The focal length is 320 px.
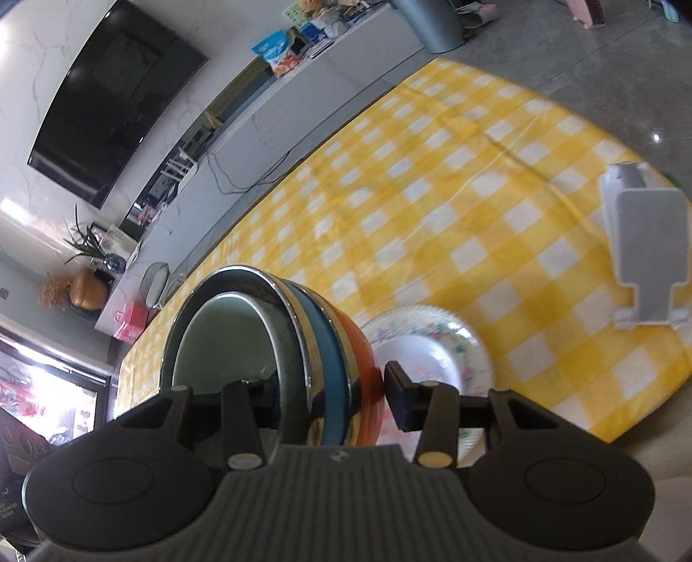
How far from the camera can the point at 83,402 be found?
219.4cm

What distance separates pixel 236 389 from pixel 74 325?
3050mm

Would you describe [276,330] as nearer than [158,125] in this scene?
Yes

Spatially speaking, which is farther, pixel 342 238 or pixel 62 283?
pixel 62 283

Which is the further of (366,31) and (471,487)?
(366,31)

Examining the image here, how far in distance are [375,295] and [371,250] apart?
58 millimetres

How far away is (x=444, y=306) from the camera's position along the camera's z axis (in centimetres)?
27.4

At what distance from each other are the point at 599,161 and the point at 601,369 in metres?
0.20

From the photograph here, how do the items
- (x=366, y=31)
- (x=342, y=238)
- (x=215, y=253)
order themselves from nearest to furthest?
(x=342, y=238) < (x=215, y=253) < (x=366, y=31)

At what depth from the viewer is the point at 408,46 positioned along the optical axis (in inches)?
51.12

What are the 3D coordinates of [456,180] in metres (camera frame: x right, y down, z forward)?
(0.126, -0.120, 0.323)

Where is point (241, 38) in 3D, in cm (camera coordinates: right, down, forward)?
(-53.1, -135.2, 128.0)

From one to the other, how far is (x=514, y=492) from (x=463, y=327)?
0.20 m

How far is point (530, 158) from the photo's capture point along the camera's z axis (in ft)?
0.89

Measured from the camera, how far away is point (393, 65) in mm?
1377

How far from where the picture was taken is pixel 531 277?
0.23 m

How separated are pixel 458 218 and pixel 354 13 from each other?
1.65 m

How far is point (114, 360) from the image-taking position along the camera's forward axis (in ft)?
7.68

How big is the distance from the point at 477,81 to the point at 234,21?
5.181 feet

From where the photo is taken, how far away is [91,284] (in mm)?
1991

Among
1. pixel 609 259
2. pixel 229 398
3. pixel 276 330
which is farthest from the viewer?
pixel 609 259

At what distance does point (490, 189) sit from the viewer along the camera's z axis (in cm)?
29.0

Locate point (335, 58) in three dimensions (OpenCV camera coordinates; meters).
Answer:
(-0.023, -1.152, 1.303)
